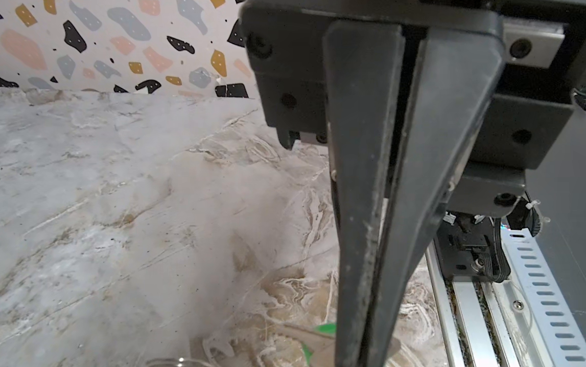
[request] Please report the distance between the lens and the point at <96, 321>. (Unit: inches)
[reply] Approximately 13in.
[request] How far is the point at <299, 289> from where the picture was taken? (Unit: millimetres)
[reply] Around 331mm.
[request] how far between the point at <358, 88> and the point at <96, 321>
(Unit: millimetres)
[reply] Estimated: 328mm.
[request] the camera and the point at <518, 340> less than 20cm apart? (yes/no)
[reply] no
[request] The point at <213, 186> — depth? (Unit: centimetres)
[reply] About 45cm from the camera.
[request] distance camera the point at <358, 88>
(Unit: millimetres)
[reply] I'd estimate 91mm.
